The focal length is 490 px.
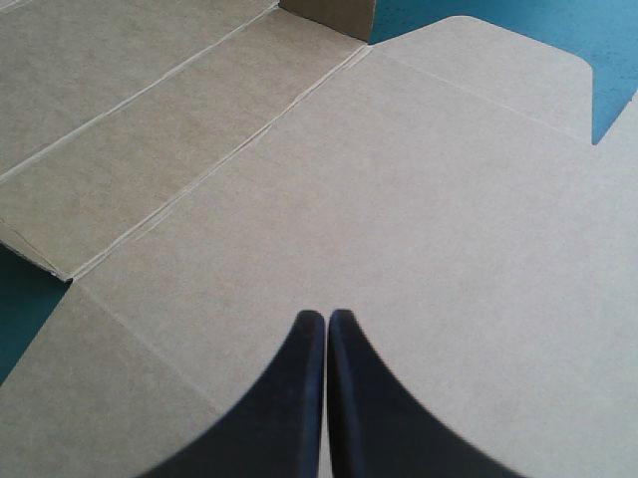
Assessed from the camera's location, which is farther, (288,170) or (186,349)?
(288,170)

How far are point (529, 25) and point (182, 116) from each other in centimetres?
30.2

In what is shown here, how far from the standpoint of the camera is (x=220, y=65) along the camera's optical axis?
0.39 m

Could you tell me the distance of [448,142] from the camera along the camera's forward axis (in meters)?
0.34

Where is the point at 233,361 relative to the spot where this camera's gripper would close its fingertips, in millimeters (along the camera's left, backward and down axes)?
(42, -120, 40)

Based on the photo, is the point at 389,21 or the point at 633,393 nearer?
the point at 633,393

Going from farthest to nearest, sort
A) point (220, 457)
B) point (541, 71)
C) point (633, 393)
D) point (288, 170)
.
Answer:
point (541, 71)
point (288, 170)
point (633, 393)
point (220, 457)

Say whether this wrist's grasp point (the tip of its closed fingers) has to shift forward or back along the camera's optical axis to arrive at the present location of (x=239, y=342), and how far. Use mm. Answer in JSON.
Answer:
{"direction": "forward", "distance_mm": 126}

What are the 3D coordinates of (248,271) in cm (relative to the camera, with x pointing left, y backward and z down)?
(3.8, -27.3, 3.1)

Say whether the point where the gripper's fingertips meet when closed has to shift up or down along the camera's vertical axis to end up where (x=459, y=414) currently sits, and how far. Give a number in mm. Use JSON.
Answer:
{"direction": "down", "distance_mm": 61}

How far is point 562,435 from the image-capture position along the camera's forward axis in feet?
0.75

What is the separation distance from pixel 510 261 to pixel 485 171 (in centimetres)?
6.9

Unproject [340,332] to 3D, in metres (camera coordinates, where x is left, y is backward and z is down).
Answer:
(-0.005, -0.104, 0.025)

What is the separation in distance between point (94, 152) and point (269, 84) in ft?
0.44

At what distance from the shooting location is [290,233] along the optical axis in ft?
0.95

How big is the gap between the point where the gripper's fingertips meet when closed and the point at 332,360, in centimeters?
2.6

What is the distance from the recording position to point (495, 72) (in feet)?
1.27

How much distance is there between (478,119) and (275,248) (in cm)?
17.9

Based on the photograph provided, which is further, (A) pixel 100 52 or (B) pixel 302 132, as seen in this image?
(A) pixel 100 52

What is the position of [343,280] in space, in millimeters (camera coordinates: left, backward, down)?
(-14, -271, 36)

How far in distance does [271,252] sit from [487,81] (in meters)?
0.22

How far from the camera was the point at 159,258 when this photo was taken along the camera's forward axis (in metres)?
0.28

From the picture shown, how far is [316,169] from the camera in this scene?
321mm

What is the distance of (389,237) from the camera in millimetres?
290

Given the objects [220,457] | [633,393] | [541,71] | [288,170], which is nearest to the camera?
[220,457]

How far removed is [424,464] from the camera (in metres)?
0.06

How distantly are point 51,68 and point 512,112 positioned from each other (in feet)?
1.15
